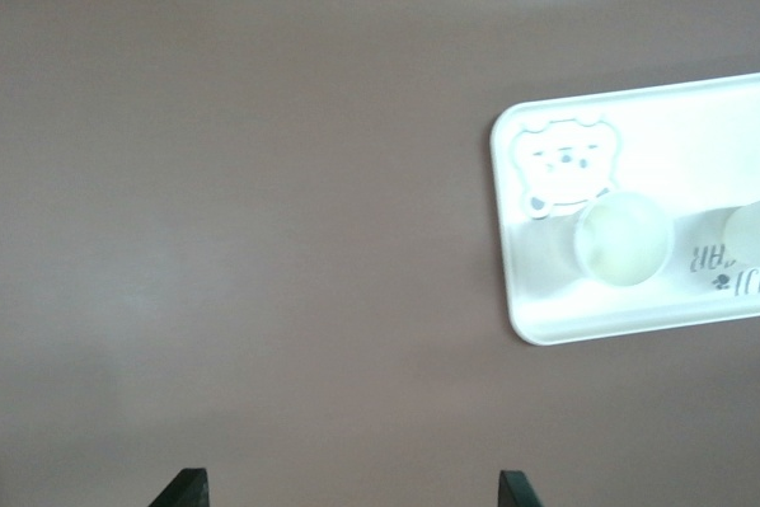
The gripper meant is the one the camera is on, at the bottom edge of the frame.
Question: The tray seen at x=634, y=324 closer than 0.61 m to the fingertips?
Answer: Yes.

